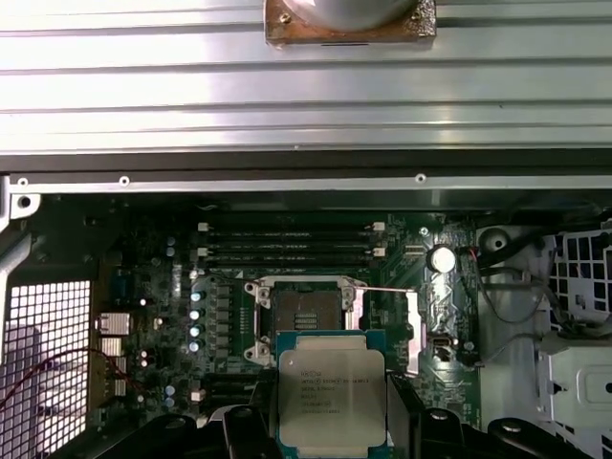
Estimate depth: the cpu near [330, 396]. Answer in centimeters.

15.0 centimetres.

How distant is the surface at [466, 404] from the cpu near [330, 396]? Answer in centimeters.

21.3 centimetres.

Can you tell me which is farther away, the surface at [184, 77] or the surface at [466, 404]?

The surface at [184, 77].

How far away does the surface at [523, 422] sit from the point where this was shot? Answer in centimeters.

10.3 centimetres.

Order the surface at [98, 181] and the surface at [307, 207] by distance to the camera: which is closest?

The surface at [98, 181].

the depth at the surface at [477, 223]? Answer in centimeters.

31.8 centimetres.

Work out how far the surface at [215, 261] is from the camera's viewpoint. Answer in centimeters.

32.1 centimetres.

